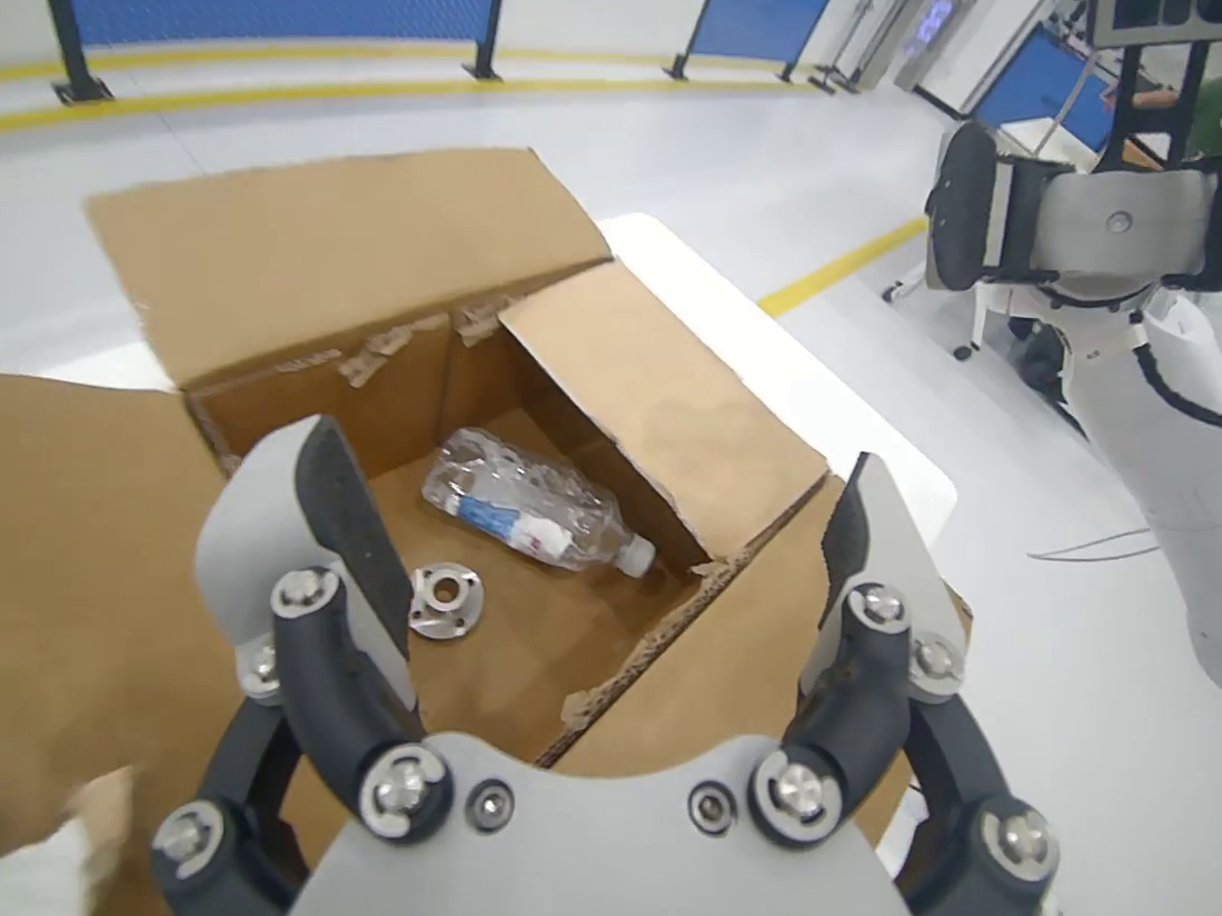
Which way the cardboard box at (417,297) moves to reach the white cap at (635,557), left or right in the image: right.
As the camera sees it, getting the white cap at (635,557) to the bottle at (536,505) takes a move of 7.5 centimeters left, 4.0 centimeters up and 0.0 centimeters forward.
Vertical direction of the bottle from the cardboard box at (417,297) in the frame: down
